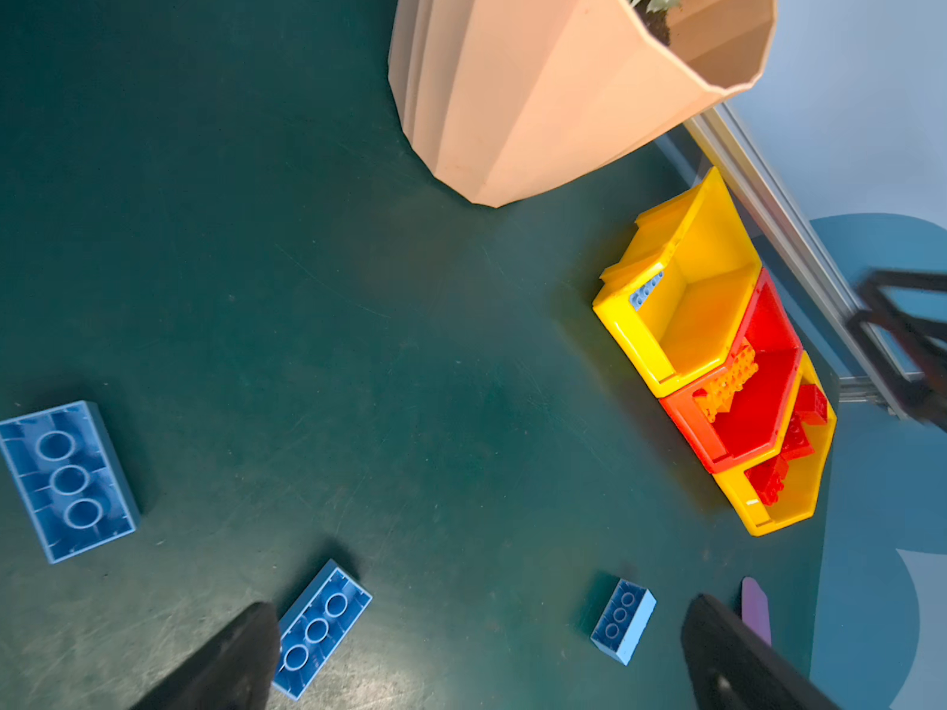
Which direction and how far sideways to align the fingertips with the blue brick located at column 55, row 444, in cm? Use signs: + is left. -> +19.5
Left or right of the claw is the peach flower pot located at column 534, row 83? -> right
